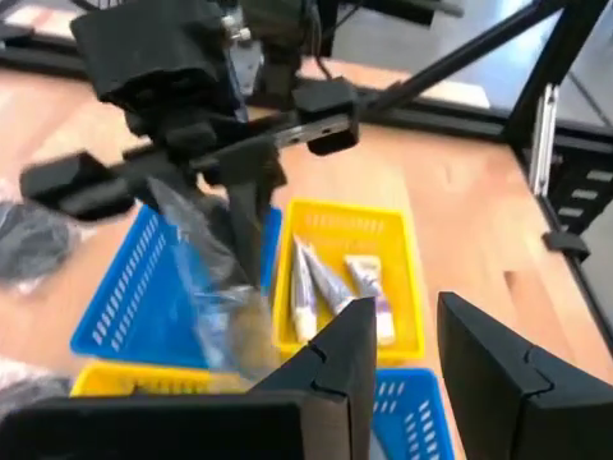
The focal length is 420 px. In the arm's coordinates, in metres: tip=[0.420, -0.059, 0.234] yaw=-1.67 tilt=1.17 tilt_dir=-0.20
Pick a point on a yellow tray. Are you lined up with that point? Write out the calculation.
Yellow tray: pixel (344, 229)
Going straight down, the gripper lands: below the image
Error right in the image ≈ 0.010 m
Error up in the image ≈ 0.225 m
Image right, in the arm's axes = (cos(yaw), sin(yaw)) = (cos(-1.67), sin(-1.67)) = (-0.099, -0.995)
Image up, in the arm's axes = (-sin(yaw), cos(yaw)) = (0.995, -0.099)
Move = error right × image right + error up × image up = 0.010 × (-0.099, -0.995) + 0.225 × (0.995, -0.099) = (0.223, -0.032) m
New position = tip + move = (0.420, -0.059) + (0.223, -0.032) = (0.643, -0.091) m
Length of the move = √(0.223² + (-0.032)²) = 0.225 m
Lined up (within 0.02 m)? 0.225 ≥ 0.02, so no
